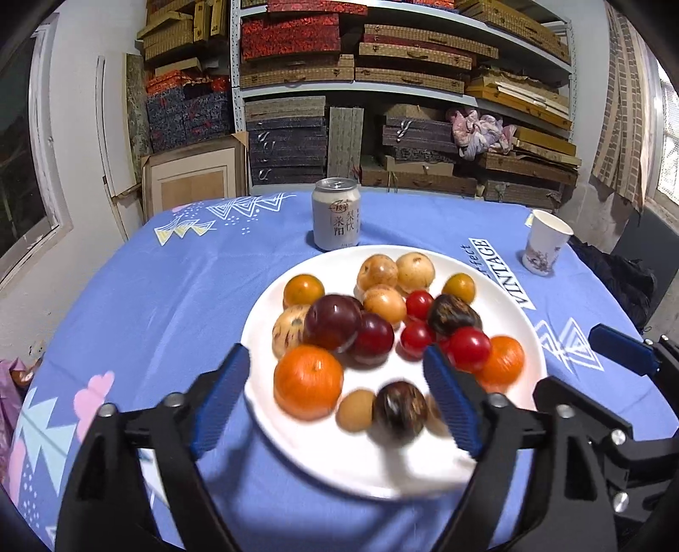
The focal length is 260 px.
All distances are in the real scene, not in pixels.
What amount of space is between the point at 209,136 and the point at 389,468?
1.495 meters

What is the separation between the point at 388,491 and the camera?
0.333 feet

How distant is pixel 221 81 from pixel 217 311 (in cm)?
146.8

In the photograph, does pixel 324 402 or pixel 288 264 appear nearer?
pixel 324 402

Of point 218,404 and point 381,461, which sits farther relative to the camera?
point 381,461

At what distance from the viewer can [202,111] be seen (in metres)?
1.037

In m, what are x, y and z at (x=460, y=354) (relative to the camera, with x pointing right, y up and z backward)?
(0.086, -0.052, -0.160)

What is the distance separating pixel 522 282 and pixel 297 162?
1167 mm

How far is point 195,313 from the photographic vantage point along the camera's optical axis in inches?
10.23

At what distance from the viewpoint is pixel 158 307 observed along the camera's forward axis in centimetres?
26.5

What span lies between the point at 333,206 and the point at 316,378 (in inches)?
8.71

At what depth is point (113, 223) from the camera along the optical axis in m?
0.973

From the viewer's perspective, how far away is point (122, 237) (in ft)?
3.457

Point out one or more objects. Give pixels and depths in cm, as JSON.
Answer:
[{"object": "drink can", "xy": [335, 214], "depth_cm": 32.1}, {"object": "paper cup", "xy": [545, 242], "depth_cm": 28.2}, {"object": "white plate", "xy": [526, 322], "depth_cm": 19.7}]

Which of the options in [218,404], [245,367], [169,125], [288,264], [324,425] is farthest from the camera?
[169,125]

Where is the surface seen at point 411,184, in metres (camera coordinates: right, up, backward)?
(0.386, 0.476, -1.214)

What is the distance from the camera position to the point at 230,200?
50.3cm

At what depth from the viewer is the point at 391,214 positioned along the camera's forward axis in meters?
0.440
